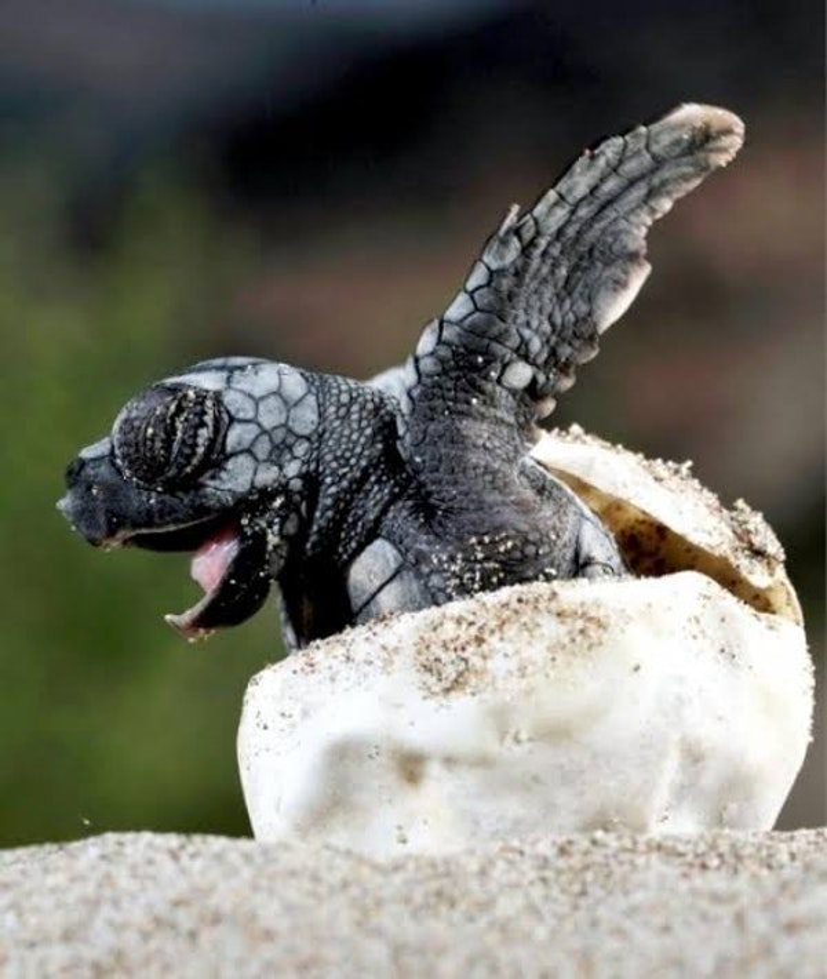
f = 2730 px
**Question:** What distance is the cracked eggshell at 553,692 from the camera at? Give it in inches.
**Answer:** 7.3

